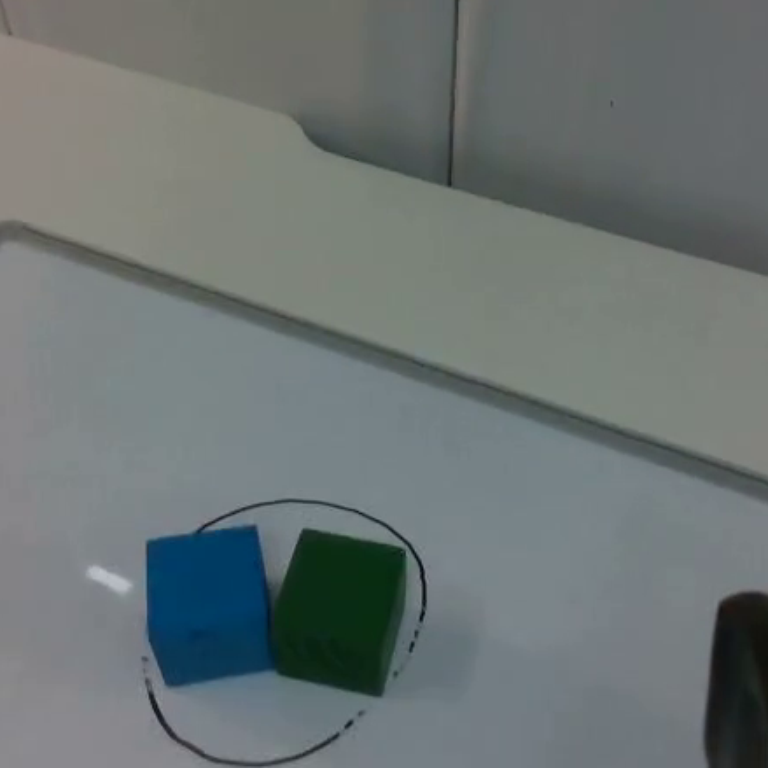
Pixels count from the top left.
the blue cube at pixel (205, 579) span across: 4.9 centimeters
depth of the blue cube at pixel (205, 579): 46.0 centimeters
